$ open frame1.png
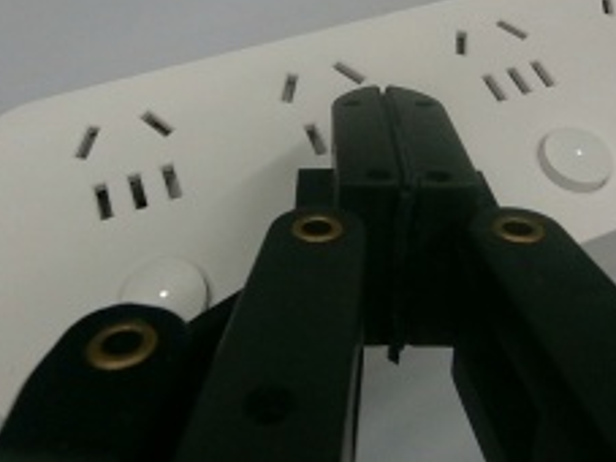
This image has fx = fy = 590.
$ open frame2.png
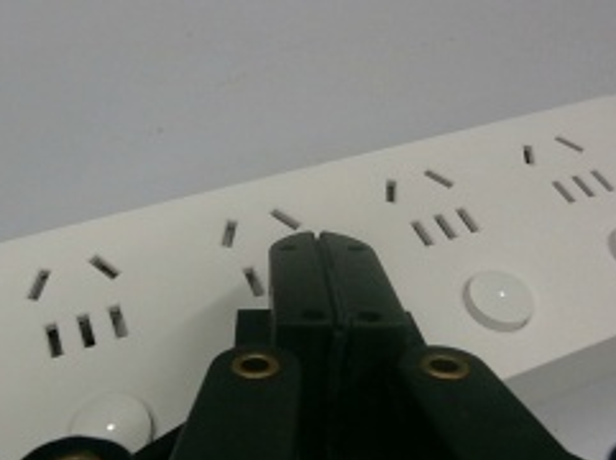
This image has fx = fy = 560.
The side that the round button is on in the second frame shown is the right.
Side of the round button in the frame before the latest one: right.
